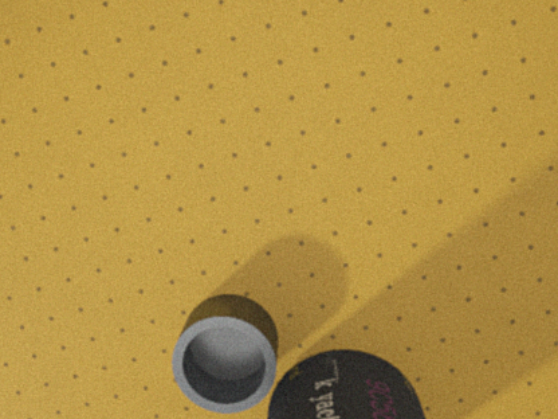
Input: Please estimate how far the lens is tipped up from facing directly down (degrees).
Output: about 13°
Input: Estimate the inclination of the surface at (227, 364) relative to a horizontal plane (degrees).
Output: about 0°
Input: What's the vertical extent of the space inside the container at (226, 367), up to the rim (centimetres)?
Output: about 1.6 cm
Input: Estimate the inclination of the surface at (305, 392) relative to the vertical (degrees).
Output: about 0°
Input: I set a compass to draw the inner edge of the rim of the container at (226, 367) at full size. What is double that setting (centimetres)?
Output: about 2.7 cm
